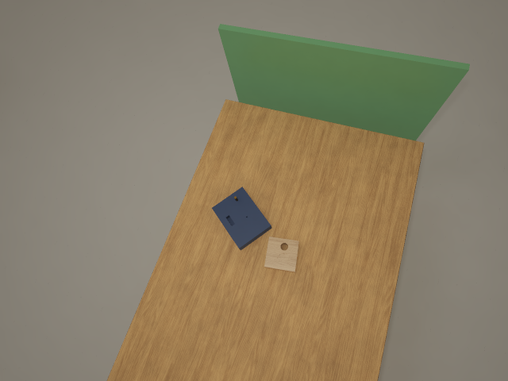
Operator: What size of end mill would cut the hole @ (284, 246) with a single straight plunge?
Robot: 0.023 m
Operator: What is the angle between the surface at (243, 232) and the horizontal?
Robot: 0°
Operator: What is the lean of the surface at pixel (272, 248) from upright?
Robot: 89°
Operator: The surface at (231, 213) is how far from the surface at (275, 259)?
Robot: 0.198 m
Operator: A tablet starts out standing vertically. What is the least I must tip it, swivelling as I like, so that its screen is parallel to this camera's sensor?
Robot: 69°
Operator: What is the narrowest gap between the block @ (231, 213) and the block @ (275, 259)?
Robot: 0.023 m
